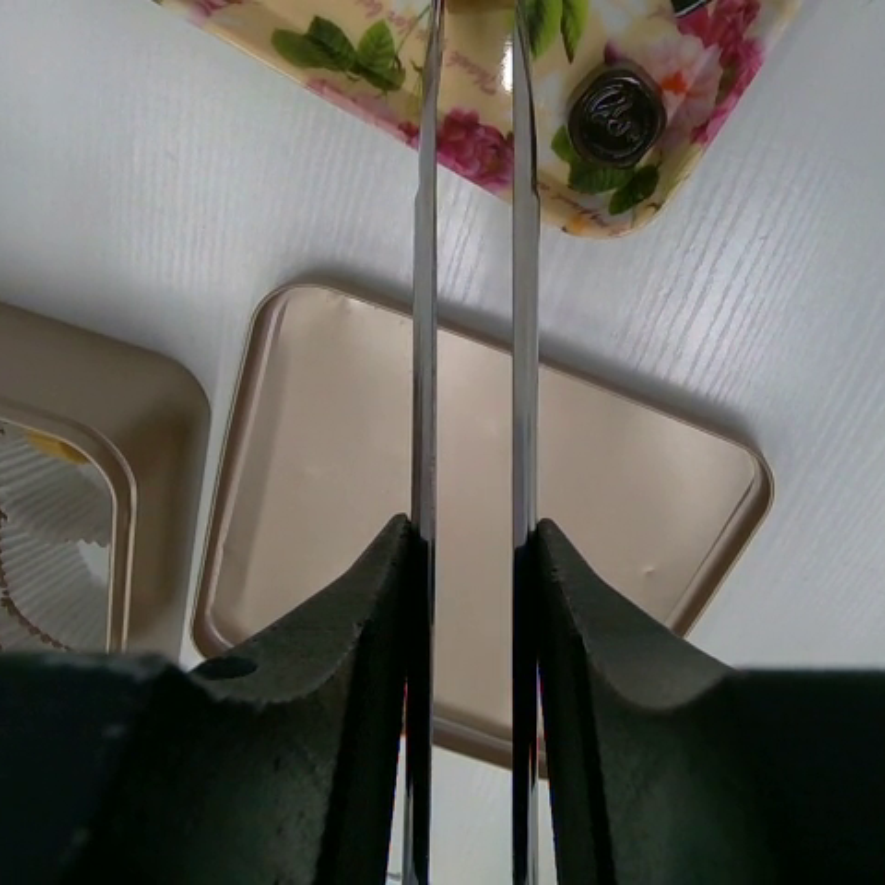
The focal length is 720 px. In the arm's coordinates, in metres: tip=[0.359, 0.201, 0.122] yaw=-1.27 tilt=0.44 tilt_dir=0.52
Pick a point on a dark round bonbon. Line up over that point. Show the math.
Dark round bonbon: pixel (613, 115)
Spot straight below the gripper: (512, 362)
Error right in the image ≈ 0.027 m
Error up in the image ≈ 0.076 m
Image right, in the arm's axes = (cos(yaw), sin(yaw)) = (cos(-1.27), sin(-1.27)) = (0.296, -0.955)
Image up, in the arm's axes = (-sin(yaw), cos(yaw)) = (0.955, 0.296)
Move = error right × image right + error up × image up = 0.027 × (0.296, -0.955) + 0.076 × (0.955, 0.296) = (0.081, -0.003) m
Goal = tip + move = (0.359, 0.201) + (0.081, -0.003) = (0.440, 0.198) m
Distance to move = √(0.081² + (-0.003)²) = 0.081 m
Lined up before the move (within 0.02 m)? 0.081 ≥ 0.02, so no
